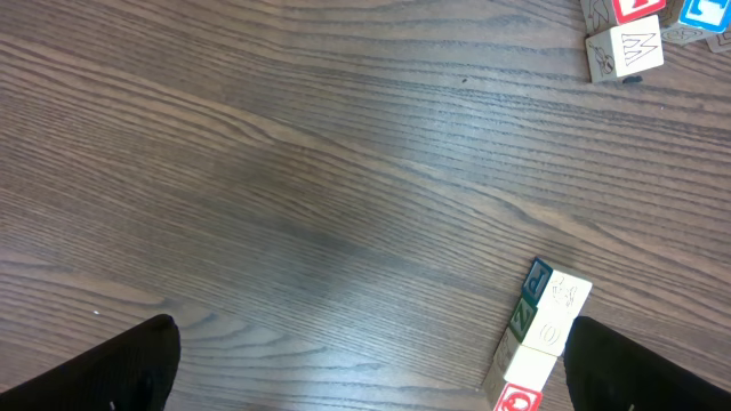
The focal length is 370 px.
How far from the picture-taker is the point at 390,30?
25.6 cm

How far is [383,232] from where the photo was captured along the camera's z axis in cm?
28.3

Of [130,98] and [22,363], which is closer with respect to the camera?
[130,98]

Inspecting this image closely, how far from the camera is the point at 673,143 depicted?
0.875 feet

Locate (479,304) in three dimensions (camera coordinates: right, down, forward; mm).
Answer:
(89, 77, 293)

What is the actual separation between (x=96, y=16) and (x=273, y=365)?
292 millimetres

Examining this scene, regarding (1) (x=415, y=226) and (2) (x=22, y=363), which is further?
(2) (x=22, y=363)

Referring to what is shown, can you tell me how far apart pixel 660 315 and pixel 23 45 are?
0.519m

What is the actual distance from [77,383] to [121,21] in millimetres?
280

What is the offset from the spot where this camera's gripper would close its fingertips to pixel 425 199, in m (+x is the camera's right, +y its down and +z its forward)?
(0.045, -0.039, 0.182)

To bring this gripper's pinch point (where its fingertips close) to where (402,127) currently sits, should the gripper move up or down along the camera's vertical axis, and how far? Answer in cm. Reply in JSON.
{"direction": "up", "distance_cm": 9.1}

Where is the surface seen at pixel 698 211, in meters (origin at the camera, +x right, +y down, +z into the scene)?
(0.249, 0.004, 0.276)

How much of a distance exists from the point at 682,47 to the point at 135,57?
0.383m

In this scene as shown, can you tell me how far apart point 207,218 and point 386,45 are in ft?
0.604

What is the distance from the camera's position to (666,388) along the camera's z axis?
0.208 feet

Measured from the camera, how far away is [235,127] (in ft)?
0.886

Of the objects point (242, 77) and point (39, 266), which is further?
point (39, 266)

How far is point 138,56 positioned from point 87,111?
2.24 inches

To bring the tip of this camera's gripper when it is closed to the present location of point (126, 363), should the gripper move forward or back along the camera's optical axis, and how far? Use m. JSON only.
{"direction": "back", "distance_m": 0.021}

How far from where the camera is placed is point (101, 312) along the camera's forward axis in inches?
11.80

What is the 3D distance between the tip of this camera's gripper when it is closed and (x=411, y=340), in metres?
0.221

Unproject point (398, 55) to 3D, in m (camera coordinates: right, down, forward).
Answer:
(0.022, -0.106, 0.259)

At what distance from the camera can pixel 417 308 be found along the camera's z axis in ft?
0.966

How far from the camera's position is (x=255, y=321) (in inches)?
11.77

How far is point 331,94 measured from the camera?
26.5cm
